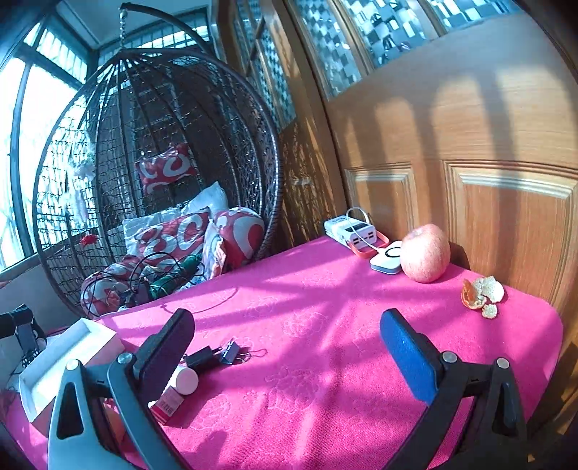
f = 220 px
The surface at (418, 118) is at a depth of 269 mm.
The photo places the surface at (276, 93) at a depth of 695 mm.
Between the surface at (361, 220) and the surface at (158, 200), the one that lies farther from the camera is the surface at (158, 200).
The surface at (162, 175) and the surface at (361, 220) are 892 mm apart.
